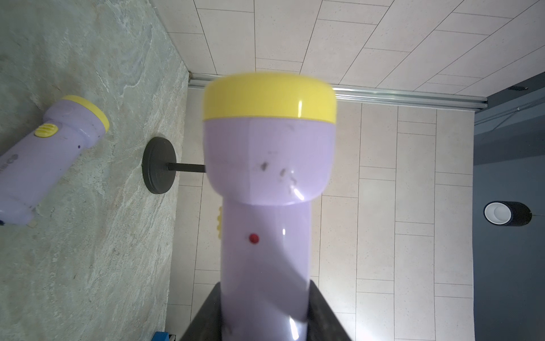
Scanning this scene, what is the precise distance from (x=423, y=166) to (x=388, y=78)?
28.8 centimetres

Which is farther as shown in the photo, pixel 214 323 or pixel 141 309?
pixel 141 309

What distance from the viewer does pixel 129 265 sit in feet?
1.09

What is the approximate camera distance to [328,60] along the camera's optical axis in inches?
19.72

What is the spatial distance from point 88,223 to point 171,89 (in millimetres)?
314

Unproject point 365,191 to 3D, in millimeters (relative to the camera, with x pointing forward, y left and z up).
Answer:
(604, -318, -38)

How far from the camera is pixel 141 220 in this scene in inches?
14.09

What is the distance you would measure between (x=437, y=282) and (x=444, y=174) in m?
0.32

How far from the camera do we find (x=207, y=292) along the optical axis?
562mm

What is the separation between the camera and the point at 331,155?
0.248 feet

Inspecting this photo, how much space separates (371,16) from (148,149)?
499mm

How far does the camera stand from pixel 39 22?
0.18 metres

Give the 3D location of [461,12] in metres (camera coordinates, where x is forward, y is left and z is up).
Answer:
(0.359, -0.368, 0.293)

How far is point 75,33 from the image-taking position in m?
0.22

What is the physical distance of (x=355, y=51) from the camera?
0.47 metres

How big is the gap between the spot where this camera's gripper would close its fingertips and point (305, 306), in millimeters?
24

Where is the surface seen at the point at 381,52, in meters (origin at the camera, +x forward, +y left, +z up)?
(0.461, -0.283, 0.287)

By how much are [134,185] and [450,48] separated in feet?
2.37

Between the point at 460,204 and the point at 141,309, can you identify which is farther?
the point at 460,204

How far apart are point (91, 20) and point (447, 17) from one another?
0.59 meters

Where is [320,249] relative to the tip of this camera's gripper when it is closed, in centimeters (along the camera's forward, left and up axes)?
(49.1, -17.1, -15.2)

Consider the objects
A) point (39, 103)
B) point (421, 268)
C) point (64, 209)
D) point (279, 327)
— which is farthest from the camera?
point (421, 268)

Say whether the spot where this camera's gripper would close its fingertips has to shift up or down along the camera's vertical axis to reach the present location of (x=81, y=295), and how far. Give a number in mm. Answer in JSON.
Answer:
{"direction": "down", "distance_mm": 89}

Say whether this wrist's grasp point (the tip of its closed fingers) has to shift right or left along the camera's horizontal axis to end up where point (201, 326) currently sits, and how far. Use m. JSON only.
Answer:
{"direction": "left", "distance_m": 0.023}

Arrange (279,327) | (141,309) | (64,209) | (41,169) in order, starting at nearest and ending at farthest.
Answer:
(279,327), (41,169), (64,209), (141,309)

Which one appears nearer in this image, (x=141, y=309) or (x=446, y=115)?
(x=141, y=309)

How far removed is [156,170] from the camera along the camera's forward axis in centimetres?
37.6
